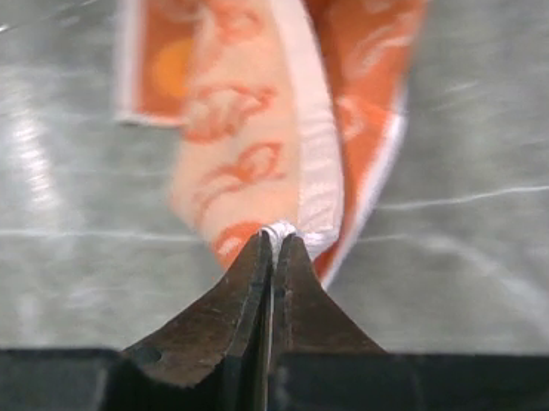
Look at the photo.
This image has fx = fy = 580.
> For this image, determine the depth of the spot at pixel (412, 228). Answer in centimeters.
Around 37.7 cm.
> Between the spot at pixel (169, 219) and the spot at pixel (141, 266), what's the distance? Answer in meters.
Around 0.034 m.
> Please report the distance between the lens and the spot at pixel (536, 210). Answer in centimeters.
Around 38.0 cm.
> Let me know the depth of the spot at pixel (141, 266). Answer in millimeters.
Around 370 mm.
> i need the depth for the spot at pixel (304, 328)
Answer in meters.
Around 0.087 m.
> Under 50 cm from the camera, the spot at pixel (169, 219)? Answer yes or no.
Yes.
